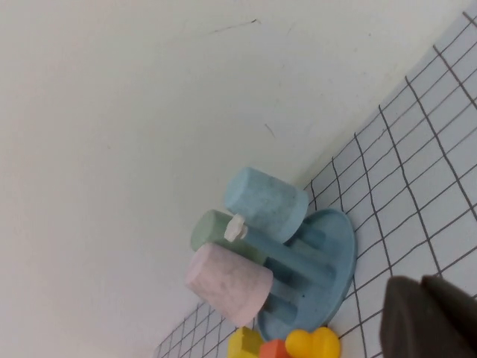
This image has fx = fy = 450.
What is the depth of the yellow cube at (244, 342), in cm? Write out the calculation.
Physical span ~ 4.0 cm
Edge pixels: (229, 342), (263, 342)
Apparent span = 263 - 229 = 34 px
Depth = focal length * physical span / apparent span = 450 * 4.0 / 34 = 52.9 cm
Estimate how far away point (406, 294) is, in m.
0.10
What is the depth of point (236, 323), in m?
0.47
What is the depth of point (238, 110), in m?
0.56
